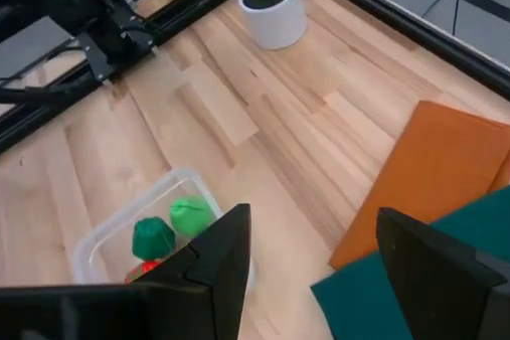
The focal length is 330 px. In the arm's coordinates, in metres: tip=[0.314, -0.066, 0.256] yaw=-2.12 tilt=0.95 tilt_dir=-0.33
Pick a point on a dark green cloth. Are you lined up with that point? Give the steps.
Dark green cloth: pixel (502, 223)
Going straight down, the gripper lands at: (365, 315)
Gap right in the picture ≈ 0.139 m
Gap up in the picture ≈ 0.074 m
Picture right, in the arm's axes = (cos(yaw), sin(yaw)) = (cos(-2.12), sin(-2.12)) = (-0.522, -0.853)
Picture up, in the arm's axes = (-sin(yaw), cos(yaw)) = (0.853, -0.522)
Move = gap right × picture right + gap up × picture up = 0.139 × (-0.522, -0.853) + 0.074 × (0.853, -0.522) = (-0.009, -0.157) m
Goal = tip + move = (0.314, -0.066) + (-0.009, -0.157) = (0.305, -0.223) m
Length of the move = √((-0.009)² + (-0.157)²) = 0.157 m
Lined up (within 0.02 m)? 0.157 ≥ 0.02, so no
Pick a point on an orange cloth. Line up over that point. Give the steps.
Orange cloth: pixel (454, 156)
Going straight down, the gripper lands at: (365, 315)
Gap right in the picture ≈ 0.117 m
Gap up in the picture ≈ 0.159 m
Picture right, in the arm's axes = (cos(yaw), sin(yaw)) = (cos(-2.12), sin(-2.12)) = (-0.522, -0.853)
Picture up, in the arm's axes = (-sin(yaw), cos(yaw)) = (0.853, -0.522)
Move = gap right × picture right + gap up × picture up = 0.117 × (-0.522, -0.853) + 0.159 × (0.853, -0.522) = (0.075, -0.183) m
Goal = tip + move = (0.314, -0.066) + (0.075, -0.183) = (0.389, -0.249) m
Length of the move = √(0.075² + (-0.183)²) = 0.198 m
Already lined up (within 0.02 m)? 0.198 ≥ 0.02, so no
